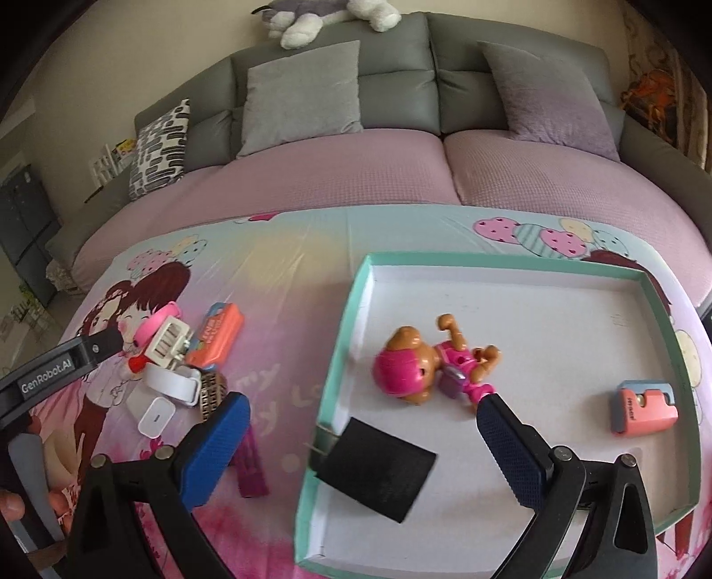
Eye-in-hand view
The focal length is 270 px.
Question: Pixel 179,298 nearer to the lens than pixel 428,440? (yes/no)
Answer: no

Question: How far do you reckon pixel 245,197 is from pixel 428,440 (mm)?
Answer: 514 mm

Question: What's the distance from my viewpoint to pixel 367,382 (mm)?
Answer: 186 mm

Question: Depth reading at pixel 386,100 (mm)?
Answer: 656 mm

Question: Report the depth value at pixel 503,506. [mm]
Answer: 116 mm

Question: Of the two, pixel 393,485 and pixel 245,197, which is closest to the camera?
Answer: pixel 393,485

